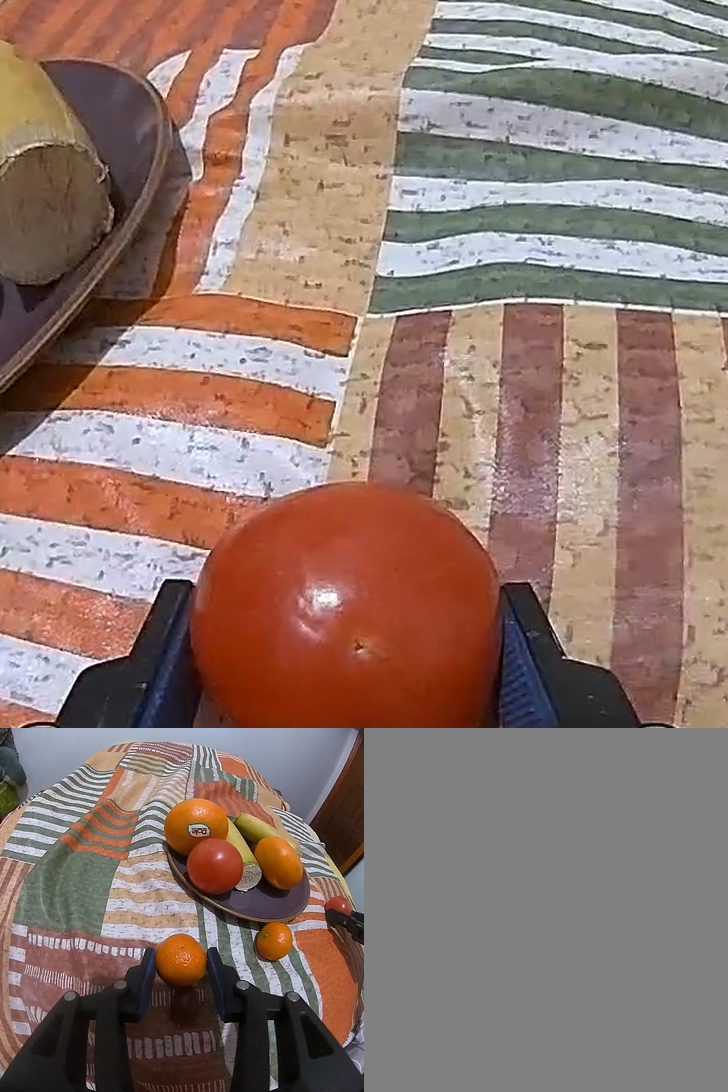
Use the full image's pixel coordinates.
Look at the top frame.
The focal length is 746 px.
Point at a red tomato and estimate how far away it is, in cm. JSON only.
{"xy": [347, 628], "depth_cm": 8.7}
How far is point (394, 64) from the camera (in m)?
0.19
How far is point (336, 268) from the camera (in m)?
0.17
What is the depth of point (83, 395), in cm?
14.9
